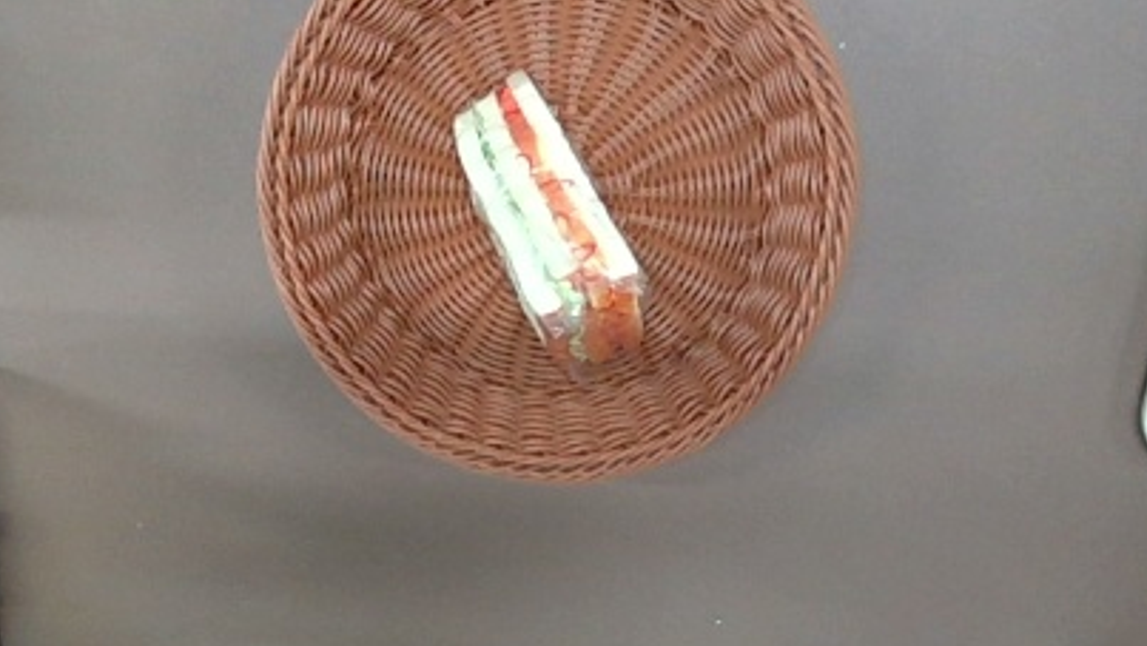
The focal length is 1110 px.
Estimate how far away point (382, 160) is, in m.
0.586
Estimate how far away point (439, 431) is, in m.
0.576
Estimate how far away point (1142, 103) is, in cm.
55.8
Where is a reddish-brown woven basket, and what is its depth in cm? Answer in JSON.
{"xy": [684, 69], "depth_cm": 56.3}
